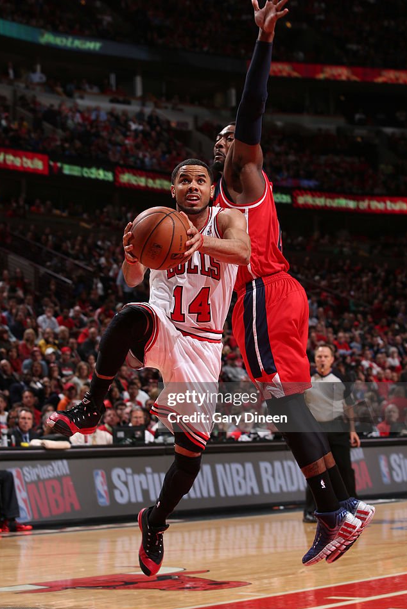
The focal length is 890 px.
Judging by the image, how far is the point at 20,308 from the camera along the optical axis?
663 inches

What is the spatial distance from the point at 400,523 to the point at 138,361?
270 inches

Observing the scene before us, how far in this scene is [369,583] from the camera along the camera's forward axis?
6560 mm

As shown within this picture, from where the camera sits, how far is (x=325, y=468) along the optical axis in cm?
507

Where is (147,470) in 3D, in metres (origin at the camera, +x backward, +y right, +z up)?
(-11.94, -0.76, -2.24)

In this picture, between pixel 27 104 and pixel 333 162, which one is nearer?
pixel 27 104

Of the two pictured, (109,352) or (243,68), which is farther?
(243,68)

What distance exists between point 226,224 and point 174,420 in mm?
1222

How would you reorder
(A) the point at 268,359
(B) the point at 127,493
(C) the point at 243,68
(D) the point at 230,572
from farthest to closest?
(C) the point at 243,68
(B) the point at 127,493
(D) the point at 230,572
(A) the point at 268,359

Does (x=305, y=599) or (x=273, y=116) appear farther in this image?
(x=273, y=116)

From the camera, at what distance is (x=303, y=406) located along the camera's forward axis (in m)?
5.05

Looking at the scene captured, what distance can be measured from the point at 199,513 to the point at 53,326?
6.27 m

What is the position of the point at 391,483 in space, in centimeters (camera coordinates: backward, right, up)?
(-1512, 321, -305)

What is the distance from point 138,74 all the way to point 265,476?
27298 mm

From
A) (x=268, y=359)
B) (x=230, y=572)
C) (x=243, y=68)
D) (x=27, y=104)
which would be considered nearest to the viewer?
(x=268, y=359)

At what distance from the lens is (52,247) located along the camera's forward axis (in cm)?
2413

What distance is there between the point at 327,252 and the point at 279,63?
938 cm

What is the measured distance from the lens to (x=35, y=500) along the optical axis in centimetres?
1085

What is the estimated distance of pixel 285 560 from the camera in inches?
314

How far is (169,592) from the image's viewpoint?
6278mm

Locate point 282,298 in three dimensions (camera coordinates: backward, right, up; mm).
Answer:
(-5180, 459, 36)

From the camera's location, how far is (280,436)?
13791 millimetres

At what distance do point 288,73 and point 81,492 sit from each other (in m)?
30.4
